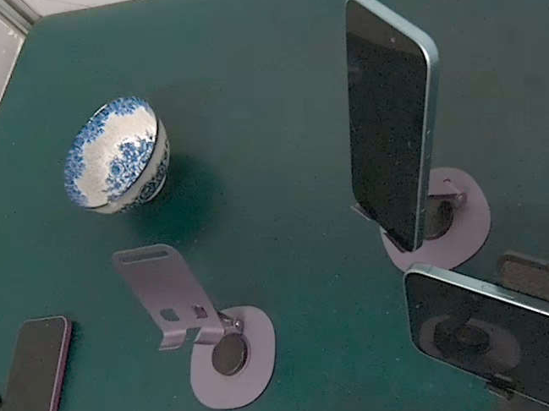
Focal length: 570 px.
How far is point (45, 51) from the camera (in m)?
0.79
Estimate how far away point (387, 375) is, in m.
0.42
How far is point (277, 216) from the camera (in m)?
0.51
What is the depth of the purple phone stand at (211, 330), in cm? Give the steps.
Physical span ≈ 14.6 cm
Endpoints: (148, 246), (260, 394)
Apparent span = √((260 - 148)² + (394 - 246)²) = 186 px
Distance from the camera = focal length · physical span / apparent span = 570 · 14.6 / 186 = 44.7 cm
